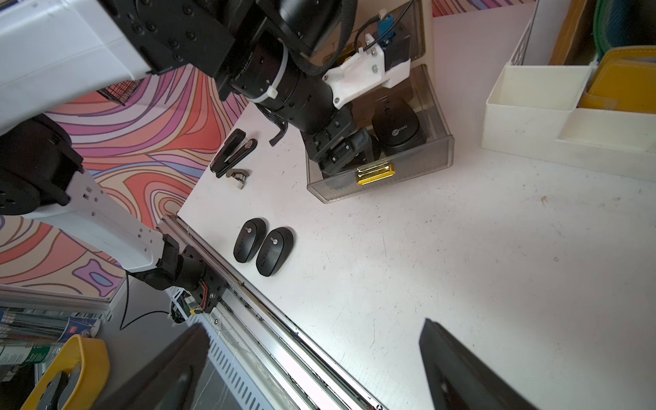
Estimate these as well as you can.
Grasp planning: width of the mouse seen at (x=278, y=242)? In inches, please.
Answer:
Something like 2 inches.
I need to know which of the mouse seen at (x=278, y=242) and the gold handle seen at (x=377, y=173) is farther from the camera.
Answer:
The mouse is further.
